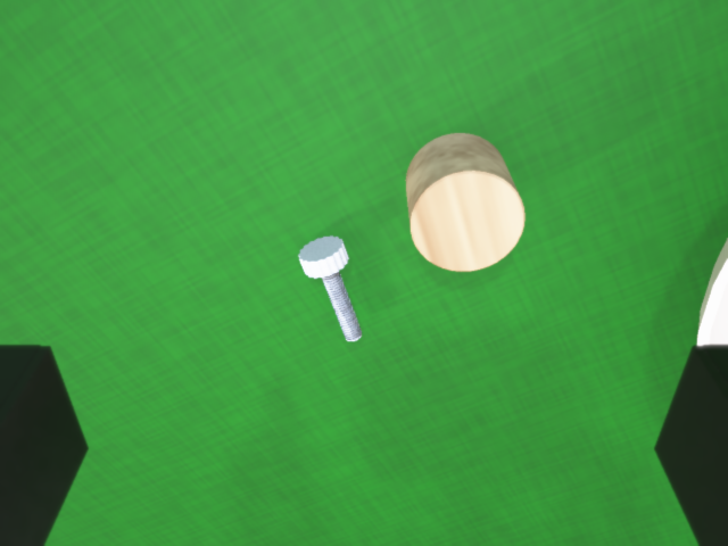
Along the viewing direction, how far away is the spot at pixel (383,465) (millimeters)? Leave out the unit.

259

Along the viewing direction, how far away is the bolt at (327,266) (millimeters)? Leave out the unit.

191

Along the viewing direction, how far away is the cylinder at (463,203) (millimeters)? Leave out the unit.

164

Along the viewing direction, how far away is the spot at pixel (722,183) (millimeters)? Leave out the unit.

190

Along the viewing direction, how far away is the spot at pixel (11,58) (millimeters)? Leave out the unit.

172

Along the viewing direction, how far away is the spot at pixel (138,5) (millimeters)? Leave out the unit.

165

